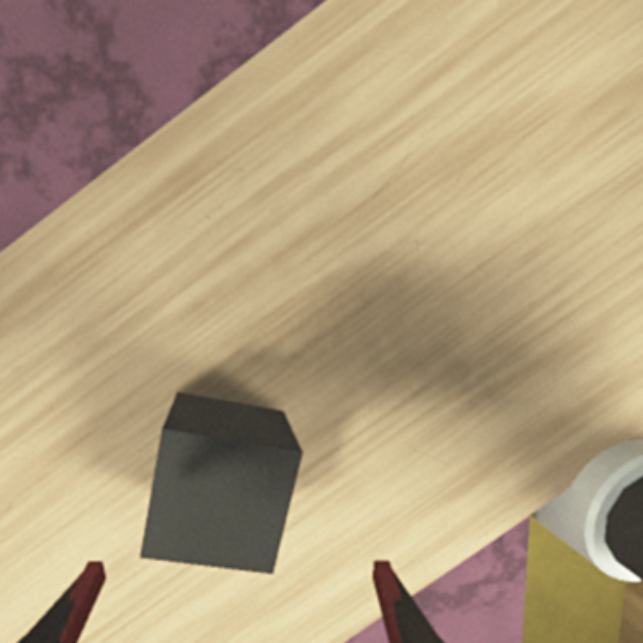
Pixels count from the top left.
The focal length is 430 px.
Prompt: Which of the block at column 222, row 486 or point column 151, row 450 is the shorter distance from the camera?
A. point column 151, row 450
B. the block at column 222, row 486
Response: B.

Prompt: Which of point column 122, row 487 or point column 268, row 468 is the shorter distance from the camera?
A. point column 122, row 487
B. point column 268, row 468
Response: B.

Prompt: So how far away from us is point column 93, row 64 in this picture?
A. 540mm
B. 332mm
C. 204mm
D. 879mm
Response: C.

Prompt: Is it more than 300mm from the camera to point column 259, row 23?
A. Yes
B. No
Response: B.

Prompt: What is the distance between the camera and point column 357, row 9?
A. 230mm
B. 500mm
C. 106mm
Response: A.

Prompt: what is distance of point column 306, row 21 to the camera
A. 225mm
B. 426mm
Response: A.

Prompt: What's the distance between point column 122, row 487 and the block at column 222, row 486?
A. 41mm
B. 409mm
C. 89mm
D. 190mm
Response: C.

